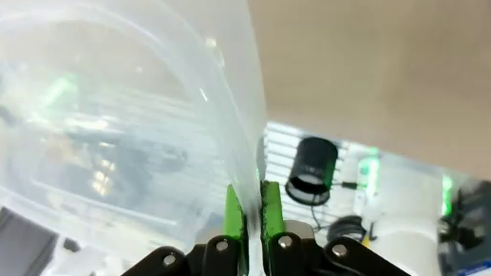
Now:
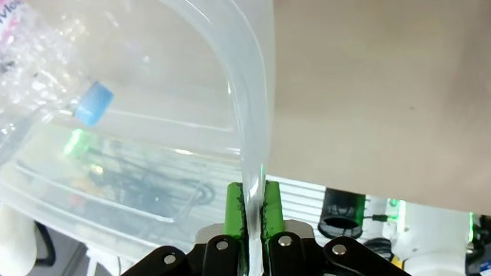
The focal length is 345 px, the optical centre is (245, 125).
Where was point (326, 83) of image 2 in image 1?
[289, 5]
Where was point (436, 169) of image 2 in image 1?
[401, 107]
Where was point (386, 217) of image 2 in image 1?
[355, 185]
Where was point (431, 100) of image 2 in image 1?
[391, 24]
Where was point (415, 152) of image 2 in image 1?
[378, 84]
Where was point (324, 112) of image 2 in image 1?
[287, 35]
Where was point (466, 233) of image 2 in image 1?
[440, 204]
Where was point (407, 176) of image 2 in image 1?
[372, 115]
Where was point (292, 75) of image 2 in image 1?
out of view
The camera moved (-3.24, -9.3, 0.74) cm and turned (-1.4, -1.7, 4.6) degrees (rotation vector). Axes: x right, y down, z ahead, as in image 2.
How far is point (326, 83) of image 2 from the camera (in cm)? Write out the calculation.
In image 1: (289, 5)
Lens distortion: too large to triangulate
Depth by eye ~ 31.6 cm
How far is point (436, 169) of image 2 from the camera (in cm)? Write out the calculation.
In image 1: (401, 107)
Lens distortion: too large to triangulate
Depth by eye ~ 34.5 cm
